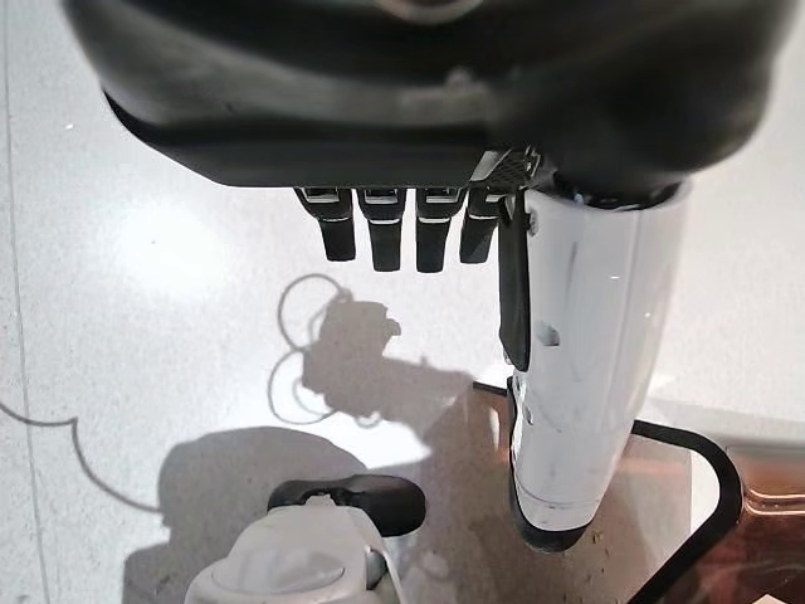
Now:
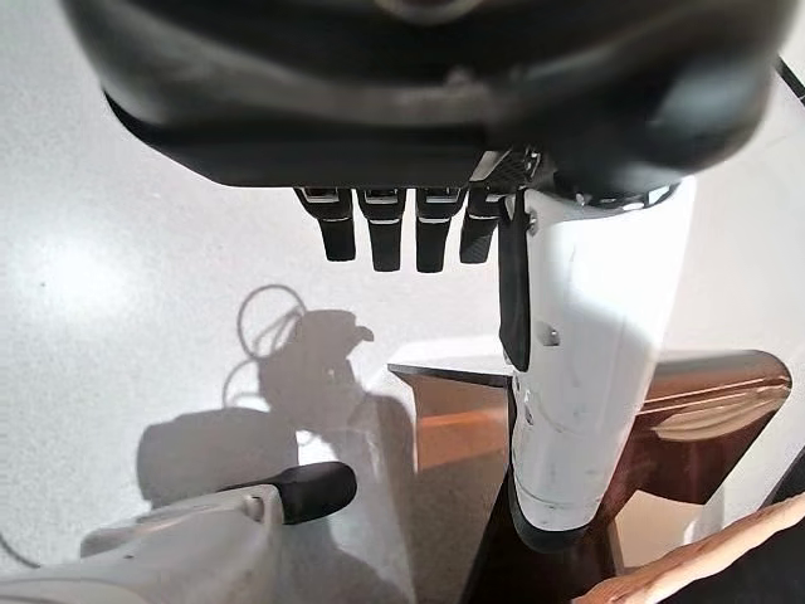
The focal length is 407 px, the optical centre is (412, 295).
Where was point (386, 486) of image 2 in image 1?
[458, 516]
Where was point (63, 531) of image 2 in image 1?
[130, 493]
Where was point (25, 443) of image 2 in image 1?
[111, 395]
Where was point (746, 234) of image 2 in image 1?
out of view
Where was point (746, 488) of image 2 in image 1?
out of view
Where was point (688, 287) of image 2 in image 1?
out of view
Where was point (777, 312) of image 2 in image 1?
out of view
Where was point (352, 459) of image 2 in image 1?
[426, 479]
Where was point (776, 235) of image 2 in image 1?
out of view
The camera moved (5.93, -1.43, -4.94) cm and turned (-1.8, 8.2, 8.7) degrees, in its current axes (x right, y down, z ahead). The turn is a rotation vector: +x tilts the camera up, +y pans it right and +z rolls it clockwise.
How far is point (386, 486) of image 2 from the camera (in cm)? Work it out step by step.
Same point in image 1: (458, 516)
Lens distortion: small
Corrected for the turn = (458, 516) rotated by (1.8, -8.2, -8.7) degrees = (431, 493)
Parallax in x = 431 − 386 = 45 px
Pixels from centre = 431 − 412 = 19 px
Depth = (focal length × move right − pixels from centre × move ahead) / parallax = (407 × 5.93 − 19 × (-4.94)) / 45 = (2413.51 − (-93.86)) / 45 = 2507.37 / 45 = 55.7 cm
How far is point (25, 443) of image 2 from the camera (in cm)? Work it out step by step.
Same point in image 1: (111, 395)
Lens distortion: small
Corrected for the turn = (111, 395) rotated by (1.8, -8.2, -8.7) degrees = (34, 447)
Parallax in x = 34 − 25 = 9 px, too small to triangulate
Depth by eye ≈ 46.7 cm
